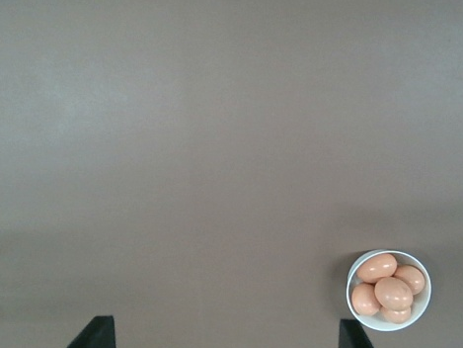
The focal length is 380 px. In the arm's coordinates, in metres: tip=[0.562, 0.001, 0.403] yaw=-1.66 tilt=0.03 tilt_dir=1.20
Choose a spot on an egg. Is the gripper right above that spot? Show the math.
Egg: pixel (381, 265)
Going straight down, the gripper lands at: (253, 198)
Offset right in the image ≈ 0.180 m
Offset up in the image ≈ -0.090 m
Image right, in the arm's axes = (cos(yaw), sin(yaw)) = (cos(-1.66), sin(-1.66)) = (-0.089, -0.996)
Image up, in the arm's axes = (-sin(yaw), cos(yaw)) = (0.996, -0.089)
Move = offset right × image right + offset up × image up = 0.180 × (-0.089, -0.996) + (-0.090) × (0.996, -0.089) = (-0.106, -0.171) m
Target = tip + move = (0.562, 0.001) + (-0.106, -0.171) = (0.456, -0.170) m
Length of the move = √((-0.106)² + (-0.171)²) = 0.201 m
Lined up (within 0.02 m)? 0.201 ≥ 0.02, so no
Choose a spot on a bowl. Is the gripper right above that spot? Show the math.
Bowl: pixel (374, 321)
Going straight down, the gripper lands at: (253, 198)
Offset right in the image ≈ 0.171 m
Offset up in the image ≈ -0.171 m
Image right, in the arm's axes = (cos(yaw), sin(yaw)) = (cos(-1.66), sin(-1.66)) = (-0.089, -0.996)
Image up, in the arm's axes = (-sin(yaw), cos(yaw)) = (0.996, -0.089)
Move = offset right × image right + offset up × image up = 0.171 × (-0.089, -0.996) + (-0.171) × (0.996, -0.089) = (-0.186, -0.155) m
Target = tip + move = (0.562, 0.001) + (-0.186, -0.155) = (0.376, -0.154) m
Length of the move = √((-0.186)² + (-0.155)²) = 0.242 m
Lined up (within 0.02 m)? 0.242 ≥ 0.02, so no
